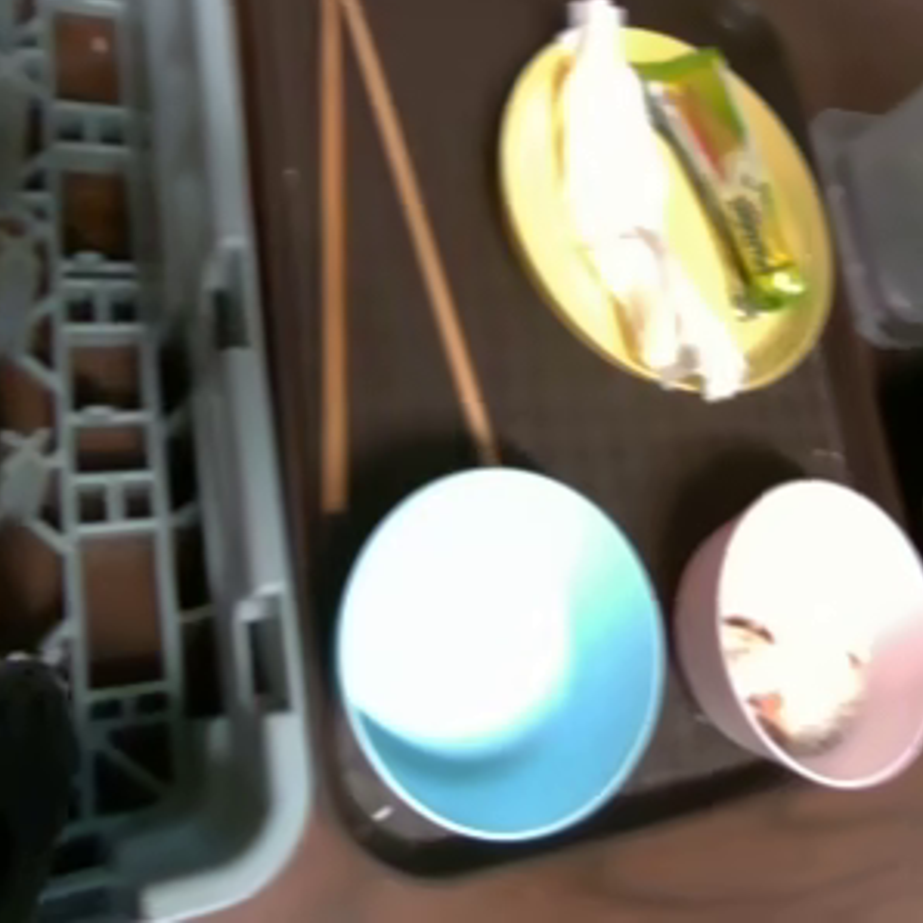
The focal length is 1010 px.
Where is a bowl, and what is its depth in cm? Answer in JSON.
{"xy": [497, 630], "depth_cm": 37.8}
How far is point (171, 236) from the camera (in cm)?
31.5
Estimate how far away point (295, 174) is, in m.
0.40
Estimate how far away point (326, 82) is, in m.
0.42
